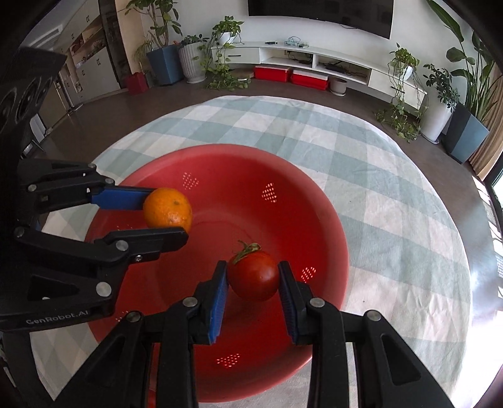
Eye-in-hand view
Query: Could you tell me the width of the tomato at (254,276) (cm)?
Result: ~2.9 cm
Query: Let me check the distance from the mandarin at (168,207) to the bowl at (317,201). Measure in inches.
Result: ~4.1 in
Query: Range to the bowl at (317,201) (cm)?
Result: ~13.2 cm
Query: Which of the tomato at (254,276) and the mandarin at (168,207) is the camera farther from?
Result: the mandarin
